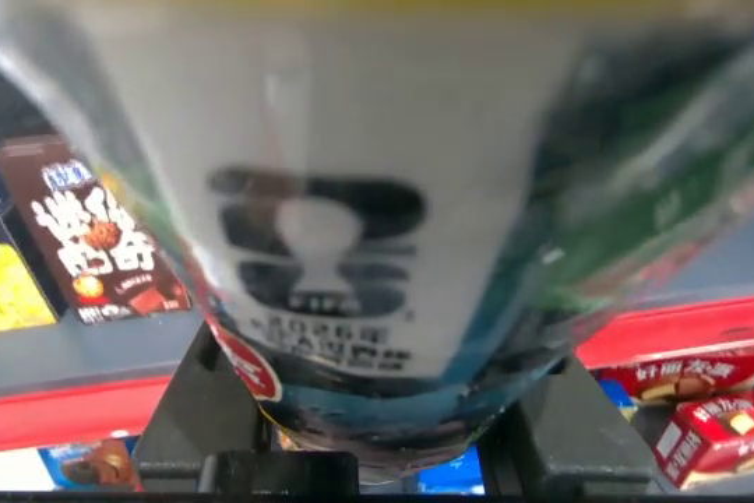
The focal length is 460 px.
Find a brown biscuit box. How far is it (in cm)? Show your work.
Position in the image: (108, 263)
Opposite edges: (30, 137), (138, 315)
Apparent size = √((138 - 30)² + (315 - 137)²) = 208 px
True size ≈ 14.7 cm
Depth = focal length · true size / apparent size = 460 · 14.7 / 208 = 32.5 cm
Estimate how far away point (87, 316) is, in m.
0.360
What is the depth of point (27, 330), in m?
0.362
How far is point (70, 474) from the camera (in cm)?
63.0
